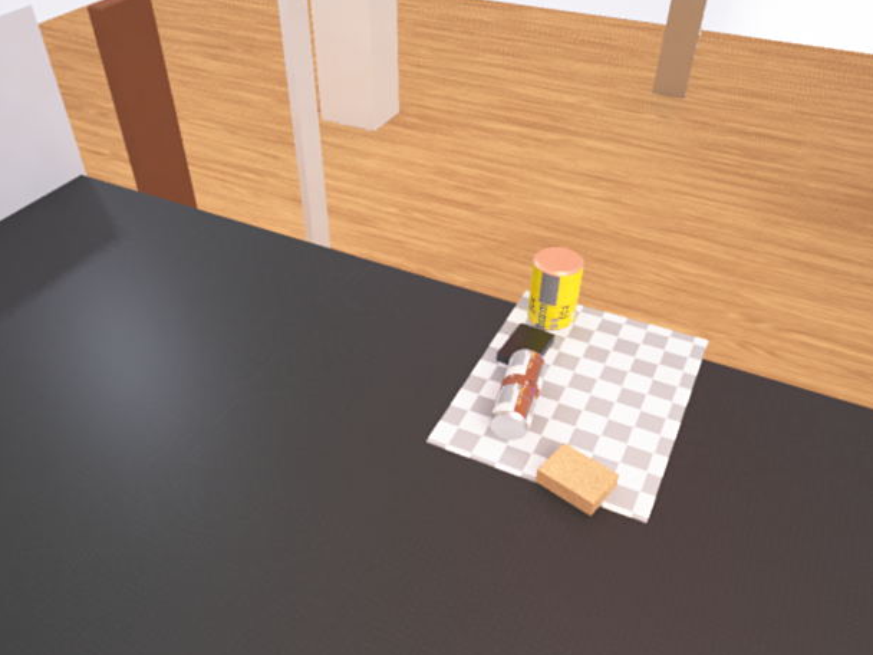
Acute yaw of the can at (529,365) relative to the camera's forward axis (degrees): 16
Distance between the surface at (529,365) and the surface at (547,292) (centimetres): 15
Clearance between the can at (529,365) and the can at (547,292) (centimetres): 11
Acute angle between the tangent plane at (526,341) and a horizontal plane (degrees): 0
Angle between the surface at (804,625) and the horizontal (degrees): 0
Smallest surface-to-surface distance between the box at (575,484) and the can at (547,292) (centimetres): 25
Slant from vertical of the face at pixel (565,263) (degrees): 89
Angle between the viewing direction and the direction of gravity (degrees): 51
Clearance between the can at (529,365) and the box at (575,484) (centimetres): 5
